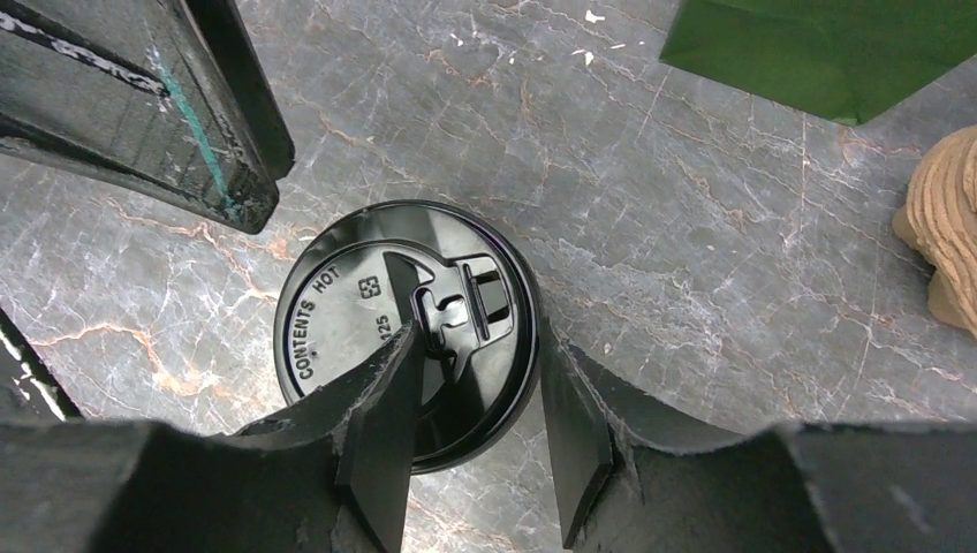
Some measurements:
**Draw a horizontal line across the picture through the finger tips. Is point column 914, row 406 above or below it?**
below

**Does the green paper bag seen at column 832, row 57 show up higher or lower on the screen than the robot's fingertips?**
higher

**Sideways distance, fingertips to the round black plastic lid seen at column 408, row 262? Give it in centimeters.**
left: 2.3

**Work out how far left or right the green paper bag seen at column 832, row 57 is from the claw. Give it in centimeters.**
right: 15.9

